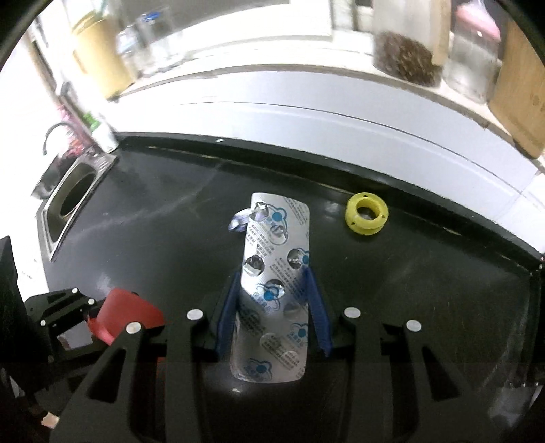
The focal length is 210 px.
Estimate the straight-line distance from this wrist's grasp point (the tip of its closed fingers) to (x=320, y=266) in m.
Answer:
0.129

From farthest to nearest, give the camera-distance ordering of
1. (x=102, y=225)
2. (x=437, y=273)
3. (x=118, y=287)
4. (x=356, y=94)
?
(x=102, y=225) > (x=118, y=287) > (x=437, y=273) > (x=356, y=94)

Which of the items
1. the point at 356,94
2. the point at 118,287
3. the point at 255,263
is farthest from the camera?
the point at 118,287

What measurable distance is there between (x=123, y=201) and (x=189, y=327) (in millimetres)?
430

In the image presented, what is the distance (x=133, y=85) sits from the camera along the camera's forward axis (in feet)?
1.087

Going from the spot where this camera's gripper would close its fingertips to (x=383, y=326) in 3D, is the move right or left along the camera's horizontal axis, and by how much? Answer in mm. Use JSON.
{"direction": "right", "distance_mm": 44}

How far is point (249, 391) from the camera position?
0.587ft

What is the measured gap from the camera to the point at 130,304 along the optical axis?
0.118 meters

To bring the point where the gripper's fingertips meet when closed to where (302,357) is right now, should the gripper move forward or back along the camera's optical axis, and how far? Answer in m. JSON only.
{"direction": "back", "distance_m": 0.026}

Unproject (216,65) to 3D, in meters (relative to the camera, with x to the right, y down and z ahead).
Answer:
(-0.080, -0.222, 0.226)

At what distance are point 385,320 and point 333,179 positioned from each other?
0.657 ft

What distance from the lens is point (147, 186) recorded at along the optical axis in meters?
0.376

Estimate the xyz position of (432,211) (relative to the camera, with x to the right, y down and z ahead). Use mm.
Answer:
(219, -17, 228)

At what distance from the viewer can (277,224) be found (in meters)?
0.127

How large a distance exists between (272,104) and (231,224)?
6.58 inches

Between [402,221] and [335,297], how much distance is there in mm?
224

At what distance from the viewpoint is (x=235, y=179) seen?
1.106 ft

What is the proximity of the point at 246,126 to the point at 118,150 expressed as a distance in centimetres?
52.3

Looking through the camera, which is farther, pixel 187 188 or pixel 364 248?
pixel 187 188

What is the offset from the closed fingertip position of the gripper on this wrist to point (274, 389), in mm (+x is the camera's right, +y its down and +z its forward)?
(-1, 147, 48)

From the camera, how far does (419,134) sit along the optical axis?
0.174m

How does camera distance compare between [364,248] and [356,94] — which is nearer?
[356,94]

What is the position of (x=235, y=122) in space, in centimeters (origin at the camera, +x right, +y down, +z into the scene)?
(-6.0, -15.8, 29.9)

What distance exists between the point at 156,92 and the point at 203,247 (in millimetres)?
309

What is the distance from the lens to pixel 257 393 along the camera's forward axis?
0.581 ft

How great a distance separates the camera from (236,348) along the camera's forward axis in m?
0.102

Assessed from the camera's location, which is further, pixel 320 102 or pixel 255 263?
pixel 320 102
